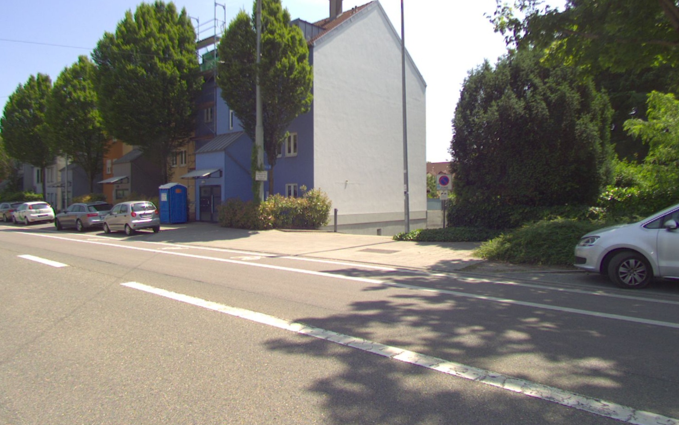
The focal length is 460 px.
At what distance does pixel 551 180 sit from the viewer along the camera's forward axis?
14461 millimetres

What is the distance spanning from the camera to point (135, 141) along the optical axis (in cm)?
2661

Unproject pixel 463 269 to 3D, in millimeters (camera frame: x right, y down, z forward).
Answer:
(2658, 1174, 9956)

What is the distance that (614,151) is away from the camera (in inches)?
637

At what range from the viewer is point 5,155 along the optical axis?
47255 millimetres

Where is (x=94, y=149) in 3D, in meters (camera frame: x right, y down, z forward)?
(-18.98, -4.74, 34.53)

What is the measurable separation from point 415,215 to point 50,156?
33.8 metres

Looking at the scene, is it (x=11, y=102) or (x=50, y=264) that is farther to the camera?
(x=11, y=102)

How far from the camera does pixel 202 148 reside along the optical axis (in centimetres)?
2650

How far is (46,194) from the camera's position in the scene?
4853cm

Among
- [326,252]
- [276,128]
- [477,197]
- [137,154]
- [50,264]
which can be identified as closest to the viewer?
[50,264]

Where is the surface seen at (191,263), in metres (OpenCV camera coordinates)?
(-3.50, 1.16, 10.73)

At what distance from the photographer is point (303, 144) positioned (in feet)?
78.9

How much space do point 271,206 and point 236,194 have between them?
16.4ft

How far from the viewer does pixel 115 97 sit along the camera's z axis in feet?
84.7

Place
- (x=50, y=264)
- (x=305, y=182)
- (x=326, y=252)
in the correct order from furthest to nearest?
(x=305, y=182) > (x=326, y=252) > (x=50, y=264)

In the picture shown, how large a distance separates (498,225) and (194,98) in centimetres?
2086

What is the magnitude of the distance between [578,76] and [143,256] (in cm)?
1257

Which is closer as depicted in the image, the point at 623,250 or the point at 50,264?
the point at 623,250

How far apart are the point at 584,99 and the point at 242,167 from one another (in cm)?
1708

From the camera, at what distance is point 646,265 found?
787 cm

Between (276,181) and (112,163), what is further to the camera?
(112,163)

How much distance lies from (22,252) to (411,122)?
2417 centimetres
